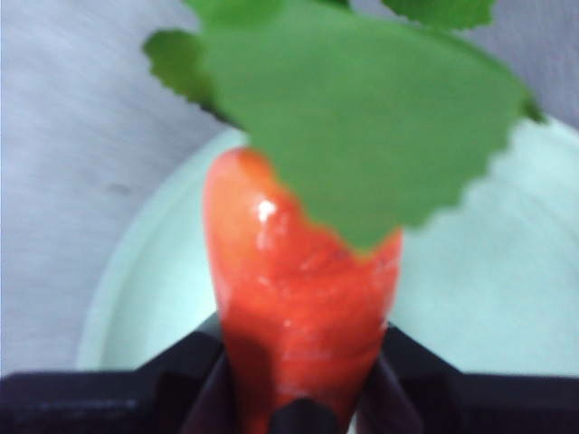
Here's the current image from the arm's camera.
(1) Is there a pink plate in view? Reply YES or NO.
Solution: NO
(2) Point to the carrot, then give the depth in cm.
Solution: x=298, y=307, 7.1 centimeters
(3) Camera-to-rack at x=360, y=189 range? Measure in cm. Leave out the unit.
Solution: Rack not visible
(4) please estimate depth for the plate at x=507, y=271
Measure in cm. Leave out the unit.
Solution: 14.5
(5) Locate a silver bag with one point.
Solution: No silver bag in view
